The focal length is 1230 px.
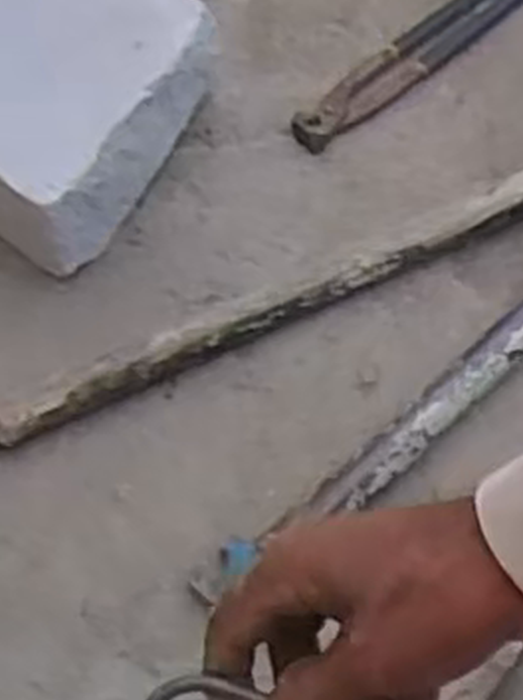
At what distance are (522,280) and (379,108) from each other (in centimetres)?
17.9

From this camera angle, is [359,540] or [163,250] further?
[163,250]

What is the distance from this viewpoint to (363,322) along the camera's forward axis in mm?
852

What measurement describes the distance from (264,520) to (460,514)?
377mm

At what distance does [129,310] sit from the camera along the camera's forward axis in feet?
2.839

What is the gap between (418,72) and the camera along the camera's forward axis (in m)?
0.942

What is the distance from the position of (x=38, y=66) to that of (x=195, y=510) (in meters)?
0.316

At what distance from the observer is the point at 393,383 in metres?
0.832

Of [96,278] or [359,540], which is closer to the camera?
[359,540]

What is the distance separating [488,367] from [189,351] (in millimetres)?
198

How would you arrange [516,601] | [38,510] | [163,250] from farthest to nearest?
1. [163,250]
2. [38,510]
3. [516,601]

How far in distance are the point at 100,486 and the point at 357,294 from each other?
0.723 ft

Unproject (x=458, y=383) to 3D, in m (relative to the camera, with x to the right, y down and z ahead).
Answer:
(0.128, 0.022, 0.793)

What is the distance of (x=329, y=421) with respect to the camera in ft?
2.689

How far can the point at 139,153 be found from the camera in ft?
2.815

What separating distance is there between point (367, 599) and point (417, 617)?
19mm

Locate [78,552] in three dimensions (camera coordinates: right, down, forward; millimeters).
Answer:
(-117, 129, 789)

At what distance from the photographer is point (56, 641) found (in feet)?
2.506

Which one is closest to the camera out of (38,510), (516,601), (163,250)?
(516,601)

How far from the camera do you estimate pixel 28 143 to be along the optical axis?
0.804 meters

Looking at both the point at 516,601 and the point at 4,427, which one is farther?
the point at 4,427

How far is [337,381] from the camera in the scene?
0.833 metres

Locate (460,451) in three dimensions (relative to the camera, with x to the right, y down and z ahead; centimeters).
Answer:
(12.8, 6.5, 78.6)
